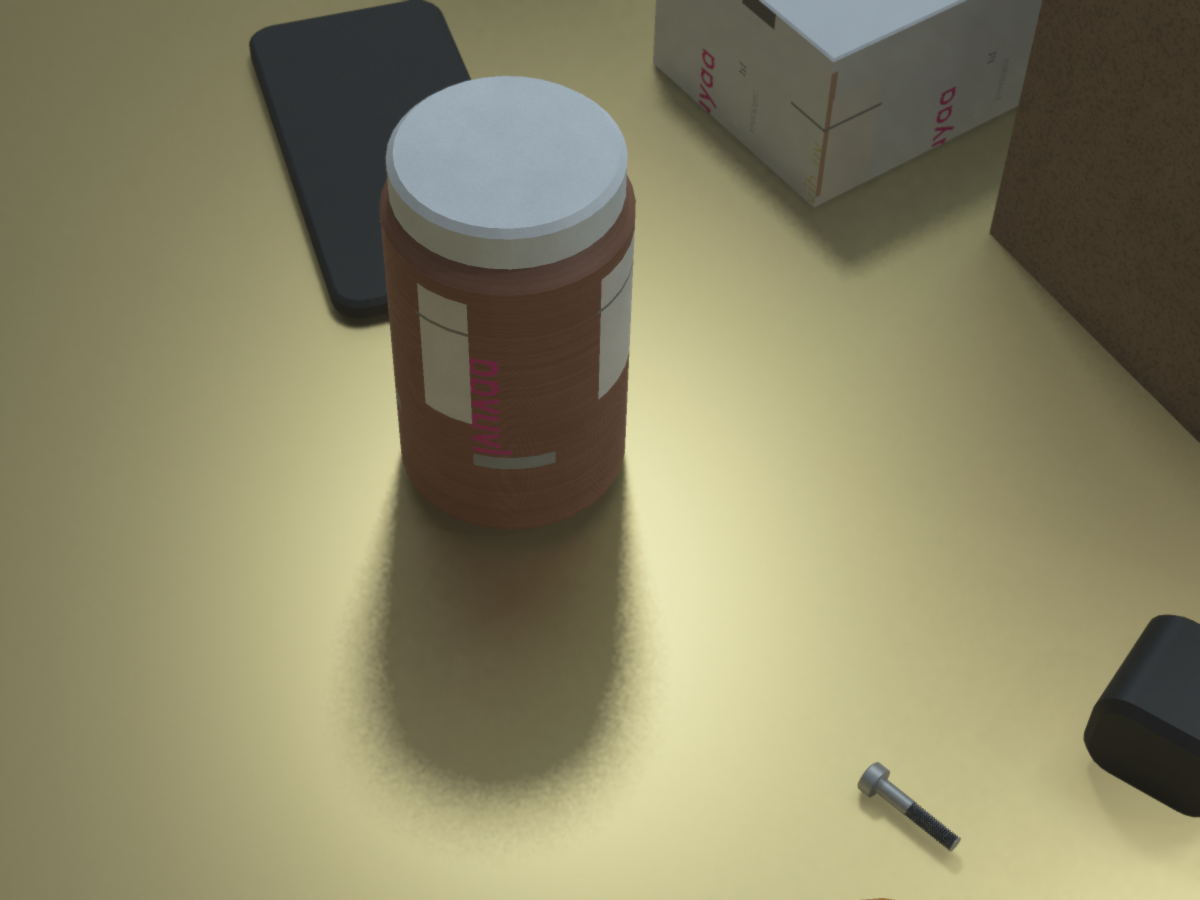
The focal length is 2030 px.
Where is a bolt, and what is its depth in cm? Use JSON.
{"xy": [905, 804], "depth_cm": 56.2}
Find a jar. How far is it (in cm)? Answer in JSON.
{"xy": [509, 298], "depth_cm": 54.5}
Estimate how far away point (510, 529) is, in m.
0.622
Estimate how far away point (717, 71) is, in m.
0.739
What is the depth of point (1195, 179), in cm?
60.9
